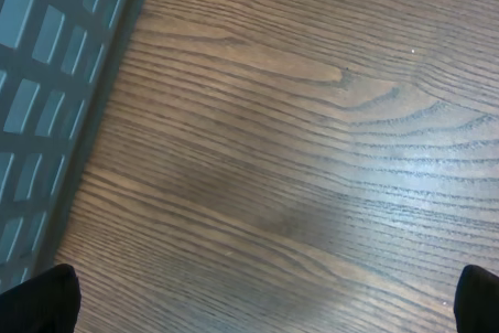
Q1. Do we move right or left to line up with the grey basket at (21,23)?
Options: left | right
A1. left

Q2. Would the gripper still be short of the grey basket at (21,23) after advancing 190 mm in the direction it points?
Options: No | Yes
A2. No

